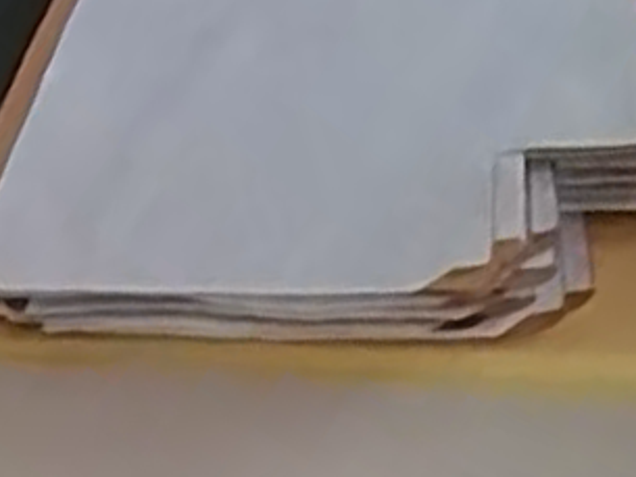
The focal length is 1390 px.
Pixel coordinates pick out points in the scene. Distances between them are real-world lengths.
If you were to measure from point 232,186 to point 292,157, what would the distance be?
0.020 m

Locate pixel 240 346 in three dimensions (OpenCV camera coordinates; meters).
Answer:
(-0.021, 0.029, 0.374)

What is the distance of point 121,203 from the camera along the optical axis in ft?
1.234

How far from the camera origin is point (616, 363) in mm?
363

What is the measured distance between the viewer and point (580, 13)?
1.371 ft

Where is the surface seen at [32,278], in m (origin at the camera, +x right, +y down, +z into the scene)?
(-0.072, 0.010, 0.347)

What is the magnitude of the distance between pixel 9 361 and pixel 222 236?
7.6 cm

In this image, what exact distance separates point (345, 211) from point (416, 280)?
0.112ft

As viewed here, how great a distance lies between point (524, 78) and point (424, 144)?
41mm

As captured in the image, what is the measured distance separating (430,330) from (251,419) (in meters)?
0.052

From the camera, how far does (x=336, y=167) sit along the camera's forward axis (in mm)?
378

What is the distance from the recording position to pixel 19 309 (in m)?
0.371

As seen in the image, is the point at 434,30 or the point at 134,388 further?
the point at 434,30

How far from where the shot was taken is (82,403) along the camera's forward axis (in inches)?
14.70

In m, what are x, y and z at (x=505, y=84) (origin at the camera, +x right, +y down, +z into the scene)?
(0.053, -0.043, 0.395)

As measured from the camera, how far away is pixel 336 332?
36.4cm

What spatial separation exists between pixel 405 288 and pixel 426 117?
71 millimetres

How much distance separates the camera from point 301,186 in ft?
1.219

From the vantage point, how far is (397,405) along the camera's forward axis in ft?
1.169

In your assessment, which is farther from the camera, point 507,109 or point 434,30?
point 434,30
